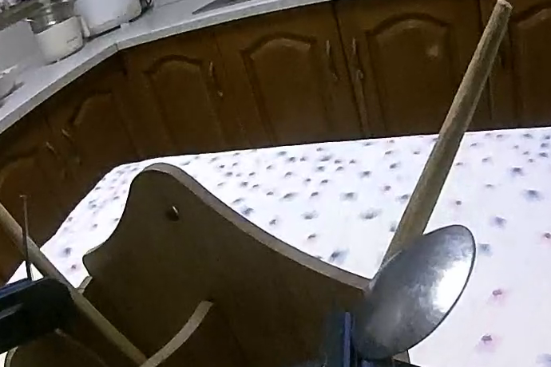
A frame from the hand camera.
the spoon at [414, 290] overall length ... 4 cm
